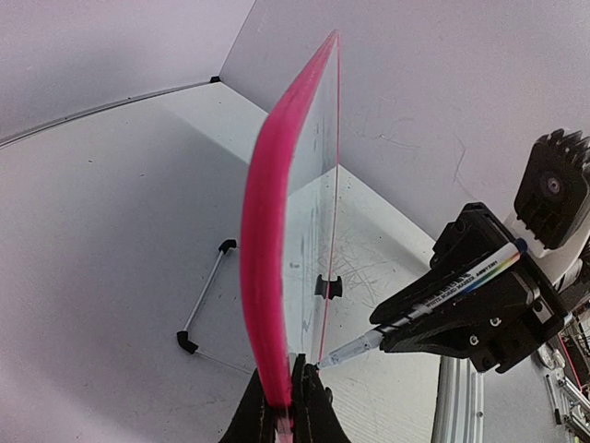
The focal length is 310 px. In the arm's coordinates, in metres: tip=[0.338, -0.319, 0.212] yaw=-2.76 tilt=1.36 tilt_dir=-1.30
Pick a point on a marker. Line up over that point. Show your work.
Marker: pixel (507, 256)
Going straight down, the gripper lands: below the picture
Error right in the picture: about 0.104 m
Error up in the picture: about 0.052 m
Picture right, in the arm's axes = (cos(yaw), sin(yaw)) = (cos(-2.76), sin(-2.76)) = (-0.928, -0.372)
Picture up, in the arm's axes = (-sin(yaw), cos(yaw)) = (0.372, -0.928)
Move = error right * picture right + error up * picture up = 0.104 * (-0.928, -0.372) + 0.052 * (0.372, -0.928) = (-0.077, -0.087) m
Goal = tip + move = (0.338, -0.319) + (-0.077, -0.087) = (0.261, -0.406) m
Distance to move = sqrt((-0.077)^2 + (-0.087)^2) = 0.116 m
Lined up to begin with (within 0.02 m)? 0.116 >= 0.02, so no
